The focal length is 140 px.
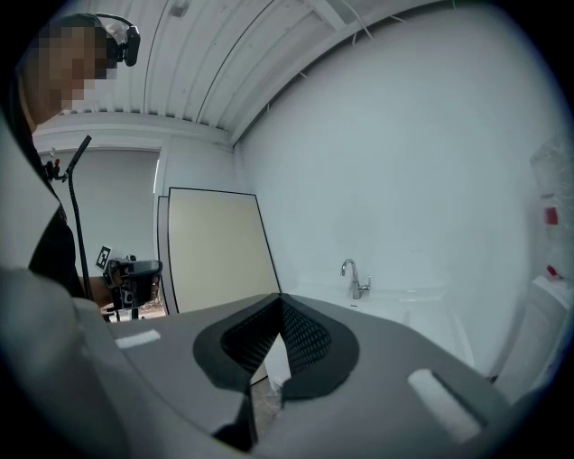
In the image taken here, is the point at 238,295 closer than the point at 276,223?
Yes

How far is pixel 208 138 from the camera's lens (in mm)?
1577

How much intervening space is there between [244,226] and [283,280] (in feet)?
2.209

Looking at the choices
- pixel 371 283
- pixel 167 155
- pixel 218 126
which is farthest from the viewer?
pixel 218 126

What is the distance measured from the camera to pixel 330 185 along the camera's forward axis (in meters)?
0.924

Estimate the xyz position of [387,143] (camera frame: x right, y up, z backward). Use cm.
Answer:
(60.3, 50.8, -62.4)

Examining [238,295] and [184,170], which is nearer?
[238,295]

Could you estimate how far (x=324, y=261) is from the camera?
0.983 meters

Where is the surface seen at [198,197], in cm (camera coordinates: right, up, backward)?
(-82.8, 29.4, -111.4)

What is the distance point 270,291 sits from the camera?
1260 millimetres

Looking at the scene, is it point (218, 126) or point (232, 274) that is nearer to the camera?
point (232, 274)

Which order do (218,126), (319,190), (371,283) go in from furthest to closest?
(218,126)
(319,190)
(371,283)

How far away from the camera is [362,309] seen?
62.7cm

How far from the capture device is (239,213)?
4.458 feet

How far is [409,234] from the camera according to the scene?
59.4 centimetres

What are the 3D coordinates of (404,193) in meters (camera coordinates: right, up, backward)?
(0.645, 0.195, -0.599)

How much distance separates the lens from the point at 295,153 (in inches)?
44.50

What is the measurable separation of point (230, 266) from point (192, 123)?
200.2 cm

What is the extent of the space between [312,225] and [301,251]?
0.783 ft

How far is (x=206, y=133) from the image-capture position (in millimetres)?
1534

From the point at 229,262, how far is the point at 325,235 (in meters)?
0.829

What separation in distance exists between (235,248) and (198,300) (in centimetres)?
53.9

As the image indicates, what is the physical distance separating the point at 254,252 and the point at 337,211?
86.3 cm
